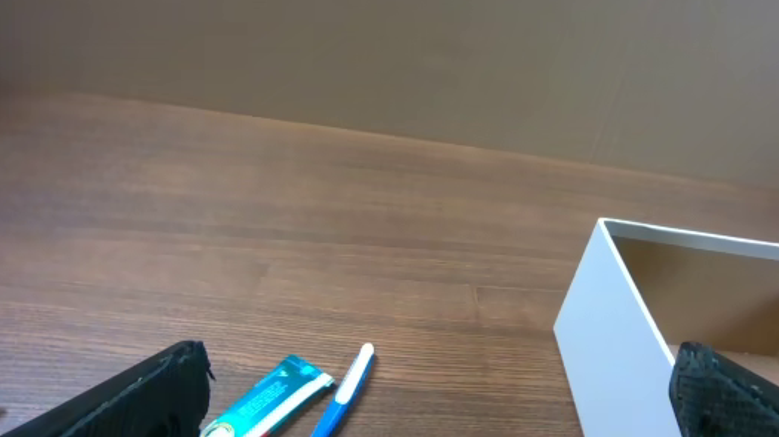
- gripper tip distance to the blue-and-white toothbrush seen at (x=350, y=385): 0.201m
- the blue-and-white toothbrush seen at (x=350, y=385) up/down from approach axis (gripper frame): 0.146m down
